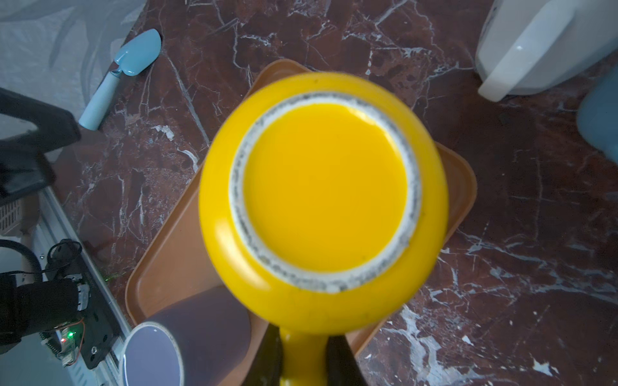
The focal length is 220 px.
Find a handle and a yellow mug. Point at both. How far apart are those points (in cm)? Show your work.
Handle: at (541, 32), depth ≈ 11.4 cm
Yellow mug: at (324, 193), depth ≈ 5.9 cm
Offset across the image ≈ 14.3 cm
Depth offset = 11.4 - 5.9 = 5.5 cm
Total distance = sqrt(offset across the image^2 + depth offset^2) = sqrt(14.3^2 + 5.5^2) = 15.3 cm
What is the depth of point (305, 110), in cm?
6.1
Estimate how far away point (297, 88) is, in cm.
6.4
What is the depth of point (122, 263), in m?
0.334
